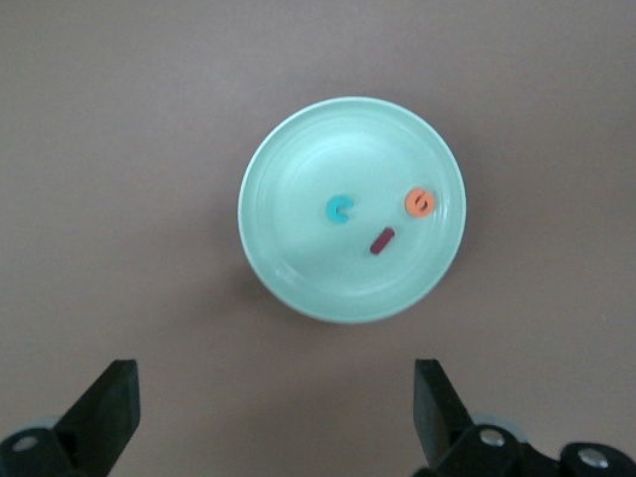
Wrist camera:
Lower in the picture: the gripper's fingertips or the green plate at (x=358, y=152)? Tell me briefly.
The gripper's fingertips are lower in the picture.
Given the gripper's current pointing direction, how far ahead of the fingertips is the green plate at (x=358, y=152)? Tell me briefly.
The green plate: 25.9 centimeters.
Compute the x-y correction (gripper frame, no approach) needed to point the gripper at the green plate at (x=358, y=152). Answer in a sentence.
Shift 5.5 centimeters right and 7.6 centimeters up.
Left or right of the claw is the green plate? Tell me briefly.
Right, as far as I can tell.
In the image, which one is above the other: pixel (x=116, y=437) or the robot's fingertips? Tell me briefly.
The robot's fingertips appear above pixel (x=116, y=437) in the image.
